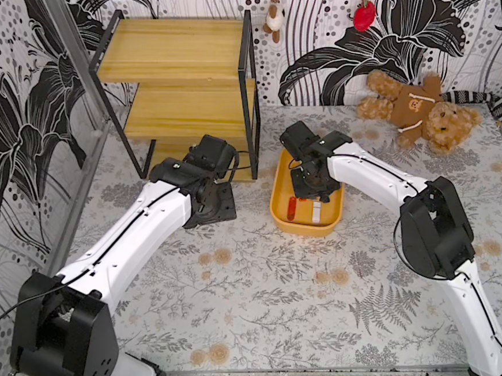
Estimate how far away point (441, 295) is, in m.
0.648
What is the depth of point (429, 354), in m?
0.812
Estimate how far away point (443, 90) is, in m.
1.234
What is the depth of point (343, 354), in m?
0.812
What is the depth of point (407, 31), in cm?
110.0
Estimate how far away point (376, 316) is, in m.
0.855
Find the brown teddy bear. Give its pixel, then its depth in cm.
(418, 111), 111.7 cm
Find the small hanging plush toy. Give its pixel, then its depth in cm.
(273, 23), 96.0 cm
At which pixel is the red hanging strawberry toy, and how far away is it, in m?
(363, 16), 0.961 m
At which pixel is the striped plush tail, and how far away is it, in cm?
(500, 109), 122.7 cm
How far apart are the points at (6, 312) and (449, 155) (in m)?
1.007
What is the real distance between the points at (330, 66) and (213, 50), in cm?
40.3
